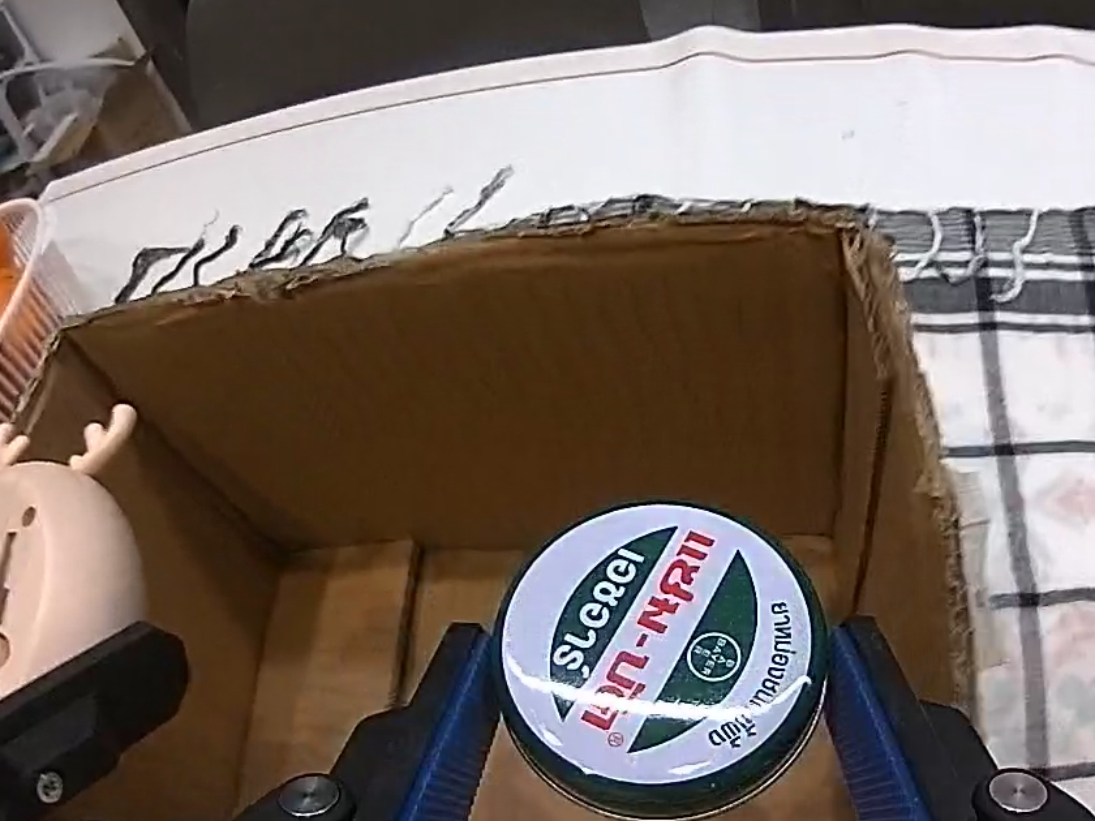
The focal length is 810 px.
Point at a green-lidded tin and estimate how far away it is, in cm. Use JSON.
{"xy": [664, 644], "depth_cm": 10.9}
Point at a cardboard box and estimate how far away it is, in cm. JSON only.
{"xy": [353, 450], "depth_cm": 23.5}
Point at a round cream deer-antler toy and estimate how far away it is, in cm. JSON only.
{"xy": [28, 568], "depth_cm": 10.9}
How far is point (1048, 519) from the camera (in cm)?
26.9
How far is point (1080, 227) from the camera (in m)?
0.340
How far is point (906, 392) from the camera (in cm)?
13.6
